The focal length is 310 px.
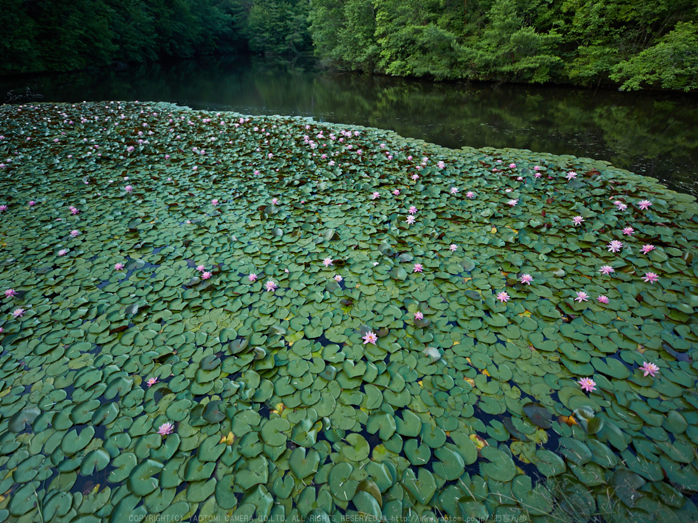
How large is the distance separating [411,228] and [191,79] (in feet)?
59.9

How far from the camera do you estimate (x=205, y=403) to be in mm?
1578

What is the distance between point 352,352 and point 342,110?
335 inches

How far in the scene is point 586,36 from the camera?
38.4 ft

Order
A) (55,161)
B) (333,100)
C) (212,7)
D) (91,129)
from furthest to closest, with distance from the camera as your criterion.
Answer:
(212,7) → (333,100) → (91,129) → (55,161)

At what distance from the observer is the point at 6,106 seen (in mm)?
7791

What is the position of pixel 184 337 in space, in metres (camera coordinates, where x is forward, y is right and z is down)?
(1.92, -1.08, 0.49)

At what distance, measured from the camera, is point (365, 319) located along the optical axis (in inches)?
83.3

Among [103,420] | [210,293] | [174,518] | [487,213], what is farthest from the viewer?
[487,213]

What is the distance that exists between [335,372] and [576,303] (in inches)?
68.7

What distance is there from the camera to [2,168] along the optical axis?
4.19 m

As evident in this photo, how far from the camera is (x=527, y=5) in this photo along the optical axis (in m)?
12.1

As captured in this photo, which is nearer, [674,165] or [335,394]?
[335,394]

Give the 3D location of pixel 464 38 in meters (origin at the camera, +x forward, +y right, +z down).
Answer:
(13.62, 4.91, -9.65)

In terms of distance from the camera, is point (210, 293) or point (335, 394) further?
point (210, 293)

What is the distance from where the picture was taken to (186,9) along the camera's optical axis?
26.9 m

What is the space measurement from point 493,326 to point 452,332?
28cm

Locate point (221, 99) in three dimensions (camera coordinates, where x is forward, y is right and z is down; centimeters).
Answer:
(1051, -454, -574)

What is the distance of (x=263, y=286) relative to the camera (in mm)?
2364

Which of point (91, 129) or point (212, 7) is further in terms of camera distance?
point (212, 7)

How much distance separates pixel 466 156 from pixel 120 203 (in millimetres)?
4807

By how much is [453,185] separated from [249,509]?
3.69 meters

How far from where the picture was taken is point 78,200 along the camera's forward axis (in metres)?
3.46
